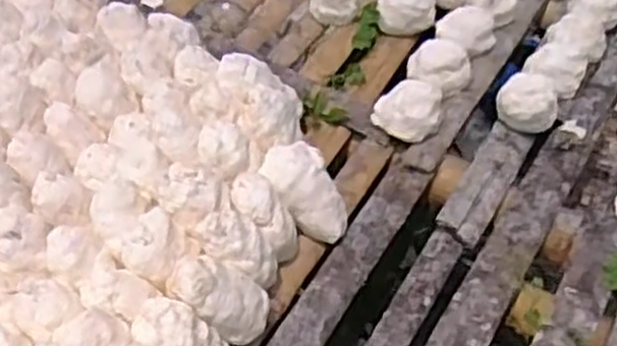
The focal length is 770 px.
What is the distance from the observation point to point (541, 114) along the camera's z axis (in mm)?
940

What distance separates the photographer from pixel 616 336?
79.7 centimetres

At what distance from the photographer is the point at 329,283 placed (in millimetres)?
813

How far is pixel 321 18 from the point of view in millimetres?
1067

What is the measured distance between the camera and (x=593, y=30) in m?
1.029

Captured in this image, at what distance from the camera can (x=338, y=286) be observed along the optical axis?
0.811 meters

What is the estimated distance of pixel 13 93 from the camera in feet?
2.703

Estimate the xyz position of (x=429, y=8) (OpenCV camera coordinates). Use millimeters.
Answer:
(153, -212, 1054)

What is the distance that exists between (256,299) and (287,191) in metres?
0.135

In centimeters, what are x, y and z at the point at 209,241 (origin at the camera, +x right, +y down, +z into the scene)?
(-9.7, 6.7, 73.3)

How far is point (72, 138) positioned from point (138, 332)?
0.867 ft

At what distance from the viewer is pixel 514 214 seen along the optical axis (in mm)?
879

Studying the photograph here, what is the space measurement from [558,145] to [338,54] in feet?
0.970

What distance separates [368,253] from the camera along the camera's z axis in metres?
0.843

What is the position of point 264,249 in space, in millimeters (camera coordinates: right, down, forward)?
(-45, 77, 758)

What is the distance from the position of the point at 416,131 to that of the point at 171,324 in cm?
39.6

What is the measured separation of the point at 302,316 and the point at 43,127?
0.355m

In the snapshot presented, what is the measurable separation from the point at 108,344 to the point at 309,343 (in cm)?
20.8
